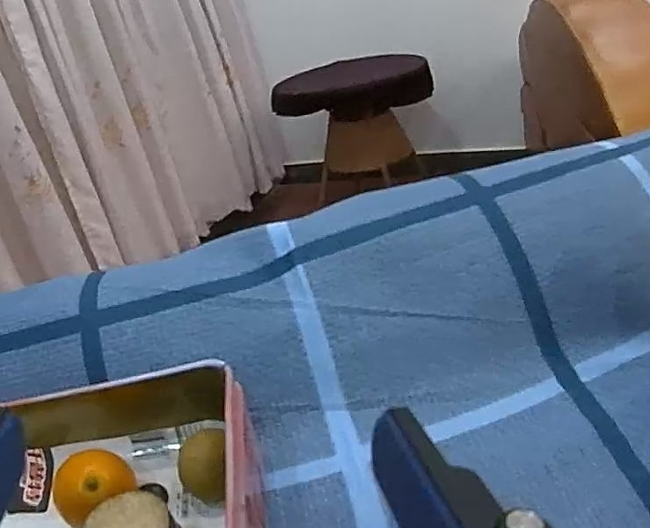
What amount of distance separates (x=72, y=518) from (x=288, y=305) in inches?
5.24

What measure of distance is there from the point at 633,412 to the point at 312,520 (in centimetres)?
14.3

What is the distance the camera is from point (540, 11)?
4.065ft

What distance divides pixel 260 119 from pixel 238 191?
39.2 centimetres

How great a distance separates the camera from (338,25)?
2263mm

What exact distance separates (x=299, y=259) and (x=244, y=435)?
0.326ft

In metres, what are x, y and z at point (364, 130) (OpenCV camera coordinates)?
(0.158, -0.487, 1.951)

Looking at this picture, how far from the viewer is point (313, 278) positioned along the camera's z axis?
0.830ft

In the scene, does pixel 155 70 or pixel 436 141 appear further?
pixel 436 141

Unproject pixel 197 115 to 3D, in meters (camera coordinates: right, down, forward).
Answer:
(-0.478, -0.580, 1.995)

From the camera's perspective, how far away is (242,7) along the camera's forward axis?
2.271 metres

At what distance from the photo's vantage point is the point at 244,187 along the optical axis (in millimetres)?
2315

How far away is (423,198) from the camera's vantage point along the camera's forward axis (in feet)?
0.897

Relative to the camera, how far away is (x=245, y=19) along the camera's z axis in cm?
228.2

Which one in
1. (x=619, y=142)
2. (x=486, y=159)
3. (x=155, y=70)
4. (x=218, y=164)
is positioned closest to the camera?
(x=619, y=142)

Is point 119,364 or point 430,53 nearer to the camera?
point 119,364

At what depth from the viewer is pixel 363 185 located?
2.090 meters

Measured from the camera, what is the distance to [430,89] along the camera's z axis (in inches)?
74.41

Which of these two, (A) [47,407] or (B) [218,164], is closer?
(A) [47,407]

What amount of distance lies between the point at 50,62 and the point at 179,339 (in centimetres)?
137.2

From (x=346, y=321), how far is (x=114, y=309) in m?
0.114

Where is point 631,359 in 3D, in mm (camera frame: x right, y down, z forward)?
(148, 42, 223)

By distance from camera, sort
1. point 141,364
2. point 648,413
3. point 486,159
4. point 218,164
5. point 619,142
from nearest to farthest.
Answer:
point 648,413
point 141,364
point 619,142
point 218,164
point 486,159
